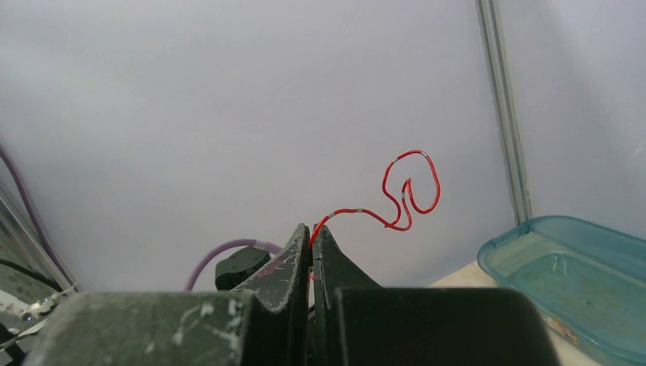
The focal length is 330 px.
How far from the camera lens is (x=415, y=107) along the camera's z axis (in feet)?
2.443

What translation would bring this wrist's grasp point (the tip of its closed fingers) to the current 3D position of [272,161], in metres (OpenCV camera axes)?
(-0.102, -0.071, 0.540)

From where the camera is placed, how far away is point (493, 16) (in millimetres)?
717

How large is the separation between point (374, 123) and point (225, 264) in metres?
0.468

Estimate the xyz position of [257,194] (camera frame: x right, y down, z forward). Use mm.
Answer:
(-140, 20, 697)

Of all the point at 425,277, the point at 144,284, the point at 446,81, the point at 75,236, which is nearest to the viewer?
the point at 75,236

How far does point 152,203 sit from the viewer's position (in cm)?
64.5

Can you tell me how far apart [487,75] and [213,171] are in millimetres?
662

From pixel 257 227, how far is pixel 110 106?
358 mm

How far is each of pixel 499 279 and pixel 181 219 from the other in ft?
2.168

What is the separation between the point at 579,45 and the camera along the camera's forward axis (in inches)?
23.07

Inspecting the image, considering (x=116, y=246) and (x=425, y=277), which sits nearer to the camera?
(x=116, y=246)

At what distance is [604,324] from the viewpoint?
57.2cm

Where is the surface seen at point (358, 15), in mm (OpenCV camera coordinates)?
(71, -343, 664)

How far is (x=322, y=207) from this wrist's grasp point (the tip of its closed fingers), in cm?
59.5

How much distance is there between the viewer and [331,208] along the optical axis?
2.459ft

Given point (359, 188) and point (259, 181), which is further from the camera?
point (359, 188)

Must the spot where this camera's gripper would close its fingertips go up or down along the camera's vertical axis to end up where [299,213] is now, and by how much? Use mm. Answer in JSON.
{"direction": "down", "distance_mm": 41}

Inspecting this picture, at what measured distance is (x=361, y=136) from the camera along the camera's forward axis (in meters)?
0.727

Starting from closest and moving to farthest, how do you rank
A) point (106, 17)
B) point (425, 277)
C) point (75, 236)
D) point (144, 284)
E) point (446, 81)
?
point (106, 17), point (75, 236), point (144, 284), point (446, 81), point (425, 277)

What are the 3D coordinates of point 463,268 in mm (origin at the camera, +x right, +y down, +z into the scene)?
(351, 209, 821)

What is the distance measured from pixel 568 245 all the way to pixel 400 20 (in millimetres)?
626

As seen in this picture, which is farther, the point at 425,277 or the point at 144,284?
the point at 425,277

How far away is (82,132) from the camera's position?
0.584 meters

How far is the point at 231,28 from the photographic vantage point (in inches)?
24.02

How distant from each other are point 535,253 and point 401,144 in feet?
1.346

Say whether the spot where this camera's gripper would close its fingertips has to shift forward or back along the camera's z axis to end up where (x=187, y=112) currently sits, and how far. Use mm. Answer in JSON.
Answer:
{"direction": "forward", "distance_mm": 475}
